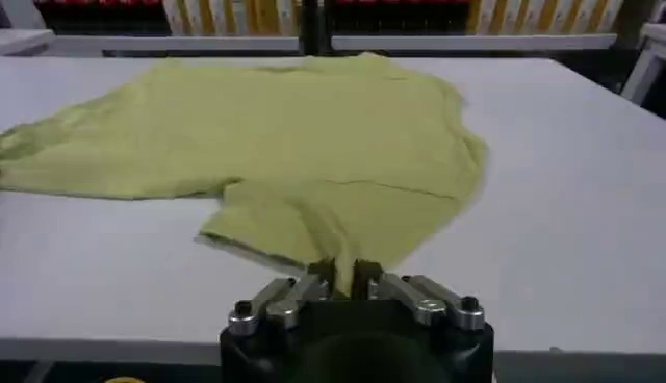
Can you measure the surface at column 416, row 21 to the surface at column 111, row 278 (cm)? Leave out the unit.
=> 111
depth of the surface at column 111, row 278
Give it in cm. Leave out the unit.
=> 23
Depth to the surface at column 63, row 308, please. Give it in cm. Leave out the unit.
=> 21
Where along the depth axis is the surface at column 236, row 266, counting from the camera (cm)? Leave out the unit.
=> 24
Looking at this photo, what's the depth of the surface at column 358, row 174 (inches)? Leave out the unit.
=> 13
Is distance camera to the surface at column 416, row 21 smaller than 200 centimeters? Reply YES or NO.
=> YES
